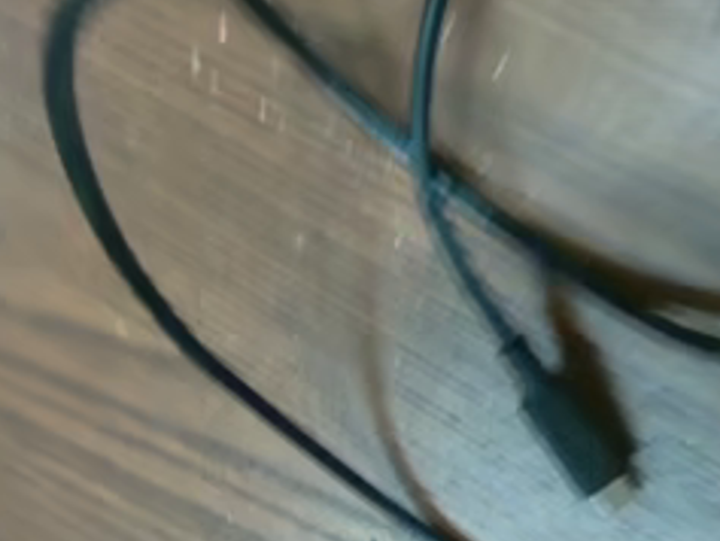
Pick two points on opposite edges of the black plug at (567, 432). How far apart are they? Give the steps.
Physical span: about 2.9 cm
Endpoints: (513, 375), (613, 481)
Span in the image = sqrt((613 - 513)^2 + (481 - 375)^2) = 146 px
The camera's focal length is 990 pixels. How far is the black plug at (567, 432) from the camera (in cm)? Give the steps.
Depth = focal length * physical span / span in the image = 990 * 2.9 / 146 = 19.7 cm
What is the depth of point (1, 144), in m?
0.256
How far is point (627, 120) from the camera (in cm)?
17.9
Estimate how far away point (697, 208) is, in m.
0.177
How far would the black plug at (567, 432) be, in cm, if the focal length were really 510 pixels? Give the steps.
Depth = focal length * physical span / span in the image = 510 * 2.9 / 146 = 10.1 cm
